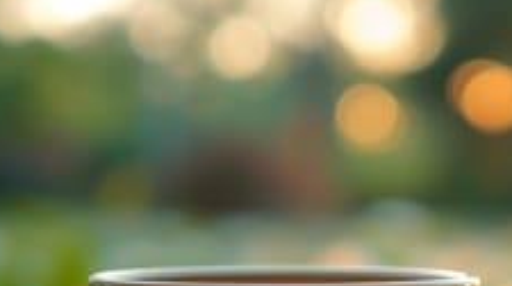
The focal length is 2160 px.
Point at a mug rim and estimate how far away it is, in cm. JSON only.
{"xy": [283, 278], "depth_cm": 54.6}
